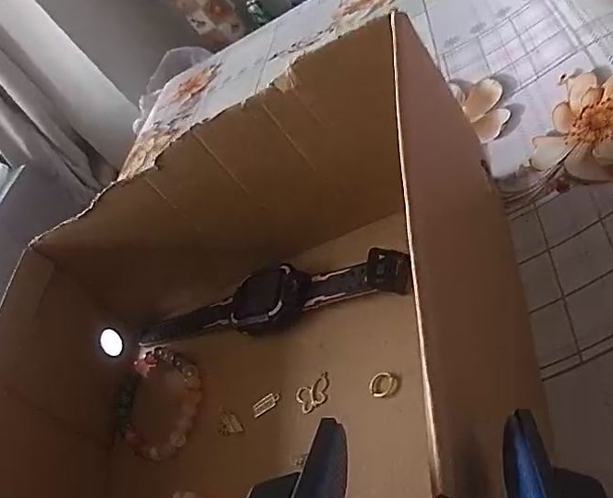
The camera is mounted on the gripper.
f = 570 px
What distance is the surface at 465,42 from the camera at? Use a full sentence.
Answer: From the viewpoint of this photo, the surface at 465,42 is 16.0 in away.
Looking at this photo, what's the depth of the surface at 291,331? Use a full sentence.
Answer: The distance from the camera to the surface at 291,331 is 12.7 in.
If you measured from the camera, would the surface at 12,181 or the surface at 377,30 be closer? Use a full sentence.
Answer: Comparing the surface at 12,181 with the surface at 377,30, the nearer to the camera is the surface at 377,30.
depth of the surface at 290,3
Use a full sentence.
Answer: The surface at 290,3 has a depth from the camera of 83.8 in.
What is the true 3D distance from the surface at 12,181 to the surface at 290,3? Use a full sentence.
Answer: As the crow flies, the surface at 12,181 to the surface at 290,3 is 48.9 in.
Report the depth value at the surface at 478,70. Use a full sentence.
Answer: The z-distance from the camera to the surface at 478,70 is 14.6 in.
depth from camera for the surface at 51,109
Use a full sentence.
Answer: The surface at 51,109 has a depth from the camera of 74.4 in.
